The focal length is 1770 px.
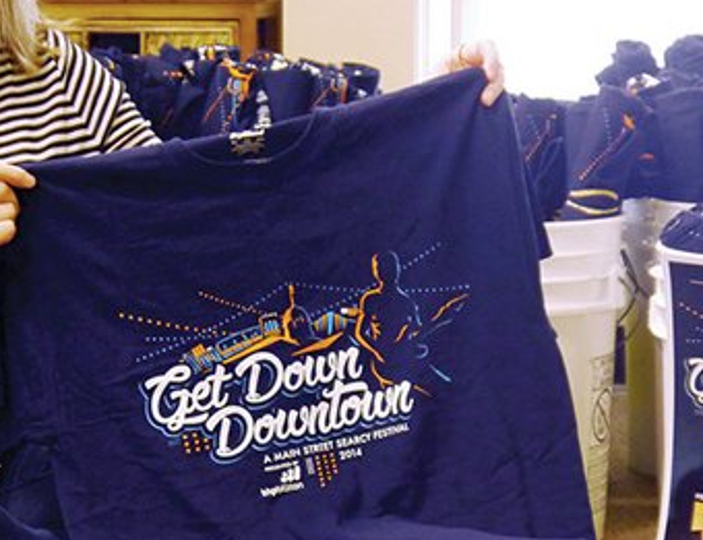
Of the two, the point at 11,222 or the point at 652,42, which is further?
the point at 652,42

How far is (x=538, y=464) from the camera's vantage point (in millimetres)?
1741

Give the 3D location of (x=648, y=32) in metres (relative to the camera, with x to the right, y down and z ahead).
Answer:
(0.67, -0.54, 4.06)

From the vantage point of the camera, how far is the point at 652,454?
2540mm

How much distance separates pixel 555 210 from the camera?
90.4 inches

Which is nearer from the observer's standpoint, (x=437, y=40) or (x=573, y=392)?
(x=573, y=392)

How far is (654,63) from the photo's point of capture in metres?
2.66

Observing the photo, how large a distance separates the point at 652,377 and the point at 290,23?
1465 millimetres

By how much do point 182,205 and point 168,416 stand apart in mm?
202

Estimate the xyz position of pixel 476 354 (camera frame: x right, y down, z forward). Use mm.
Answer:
(124, 84, 1760)

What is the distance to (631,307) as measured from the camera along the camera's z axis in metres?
2.48

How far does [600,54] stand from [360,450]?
8.20ft

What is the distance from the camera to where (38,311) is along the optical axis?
1646 mm

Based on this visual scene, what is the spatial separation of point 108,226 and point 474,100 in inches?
15.8

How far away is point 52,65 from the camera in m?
1.95

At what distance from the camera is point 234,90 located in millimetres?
2197

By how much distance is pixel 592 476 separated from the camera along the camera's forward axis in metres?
2.25

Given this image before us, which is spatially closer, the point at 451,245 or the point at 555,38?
the point at 451,245

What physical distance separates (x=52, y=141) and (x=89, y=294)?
28cm

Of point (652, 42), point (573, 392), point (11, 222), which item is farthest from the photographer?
point (652, 42)

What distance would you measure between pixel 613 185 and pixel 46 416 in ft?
3.28

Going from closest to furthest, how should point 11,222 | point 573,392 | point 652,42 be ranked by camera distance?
1. point 11,222
2. point 573,392
3. point 652,42

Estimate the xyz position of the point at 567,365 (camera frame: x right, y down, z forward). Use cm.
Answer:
(27, 12, 222)
